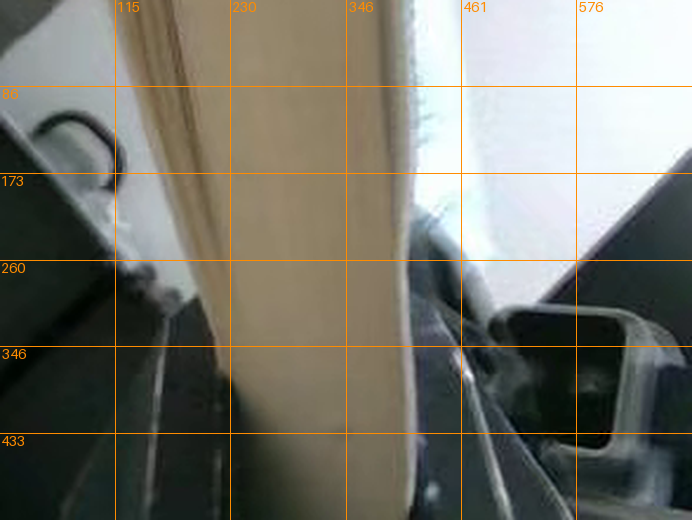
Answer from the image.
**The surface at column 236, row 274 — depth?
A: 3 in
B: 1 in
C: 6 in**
A

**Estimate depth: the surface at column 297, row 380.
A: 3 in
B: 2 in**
A

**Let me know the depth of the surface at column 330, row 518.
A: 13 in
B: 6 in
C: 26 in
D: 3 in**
D

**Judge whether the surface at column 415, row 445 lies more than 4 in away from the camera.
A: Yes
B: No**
B

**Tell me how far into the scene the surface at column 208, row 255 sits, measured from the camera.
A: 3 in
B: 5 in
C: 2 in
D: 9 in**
A

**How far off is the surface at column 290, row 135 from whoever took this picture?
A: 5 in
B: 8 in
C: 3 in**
C

